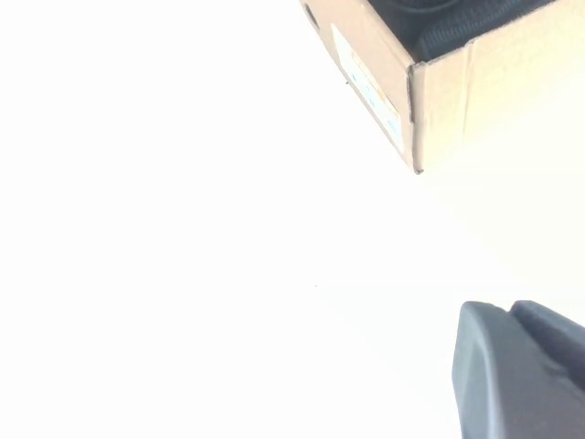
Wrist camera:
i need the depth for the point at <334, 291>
16.3 in

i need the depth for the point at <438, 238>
16.3 in

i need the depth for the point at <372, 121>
18.6 in

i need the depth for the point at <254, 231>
17.7 in

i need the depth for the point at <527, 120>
17.4 in

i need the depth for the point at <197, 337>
16.5 in

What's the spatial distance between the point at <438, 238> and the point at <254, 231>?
5.7 in

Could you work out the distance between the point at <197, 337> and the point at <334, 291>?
4.3 in

